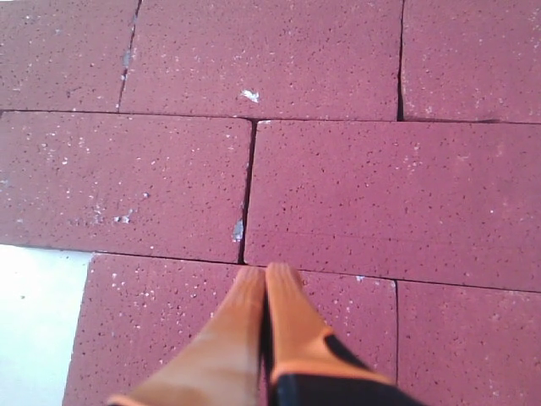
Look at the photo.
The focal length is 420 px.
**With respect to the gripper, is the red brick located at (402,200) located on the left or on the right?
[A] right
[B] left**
A

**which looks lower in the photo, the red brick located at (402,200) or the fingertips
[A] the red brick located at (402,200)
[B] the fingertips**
B

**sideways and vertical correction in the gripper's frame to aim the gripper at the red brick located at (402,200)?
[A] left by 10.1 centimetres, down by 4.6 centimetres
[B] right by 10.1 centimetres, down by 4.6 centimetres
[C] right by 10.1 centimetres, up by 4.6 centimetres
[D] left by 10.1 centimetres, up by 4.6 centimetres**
B

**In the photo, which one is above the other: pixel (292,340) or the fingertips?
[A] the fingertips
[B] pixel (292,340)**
A

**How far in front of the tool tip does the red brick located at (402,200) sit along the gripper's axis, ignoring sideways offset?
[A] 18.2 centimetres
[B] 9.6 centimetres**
A

